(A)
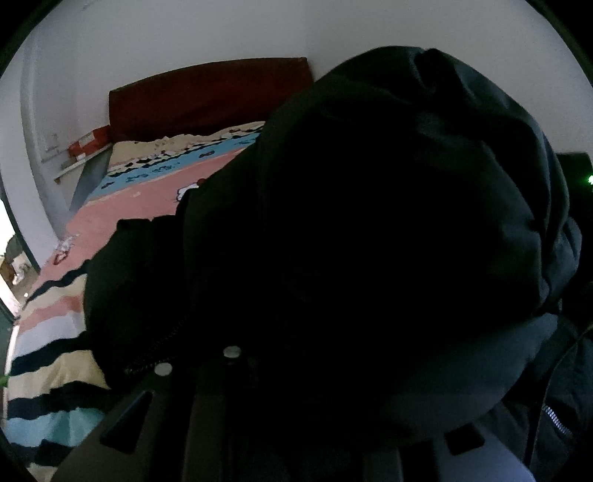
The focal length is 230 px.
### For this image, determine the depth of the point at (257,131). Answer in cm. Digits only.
116.0

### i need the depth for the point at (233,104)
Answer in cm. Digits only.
127.1

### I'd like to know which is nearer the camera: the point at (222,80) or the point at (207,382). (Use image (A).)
point at (207,382)

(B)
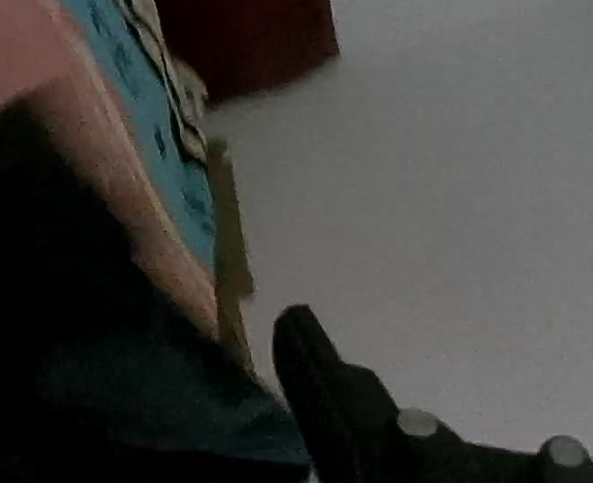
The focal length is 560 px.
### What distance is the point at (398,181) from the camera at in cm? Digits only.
156.1

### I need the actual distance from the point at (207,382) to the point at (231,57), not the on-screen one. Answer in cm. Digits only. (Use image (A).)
184.5

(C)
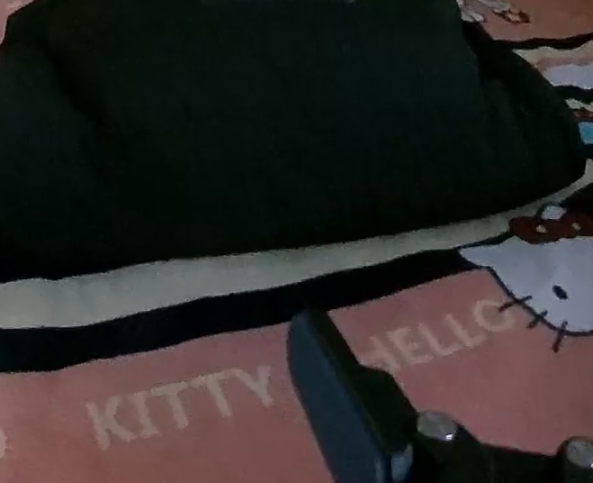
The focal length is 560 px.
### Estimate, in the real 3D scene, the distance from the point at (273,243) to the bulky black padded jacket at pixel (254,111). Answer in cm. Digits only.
9.3

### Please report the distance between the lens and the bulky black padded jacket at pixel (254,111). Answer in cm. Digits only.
34.1

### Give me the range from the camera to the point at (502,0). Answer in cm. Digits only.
95.6

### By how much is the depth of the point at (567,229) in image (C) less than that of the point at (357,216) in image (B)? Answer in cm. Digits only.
109.8

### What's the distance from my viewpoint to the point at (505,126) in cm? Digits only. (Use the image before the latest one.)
161.5

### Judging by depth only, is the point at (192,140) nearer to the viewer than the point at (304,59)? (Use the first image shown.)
Yes

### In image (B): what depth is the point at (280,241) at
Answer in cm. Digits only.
150.8

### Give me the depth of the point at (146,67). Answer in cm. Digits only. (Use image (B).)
115.3

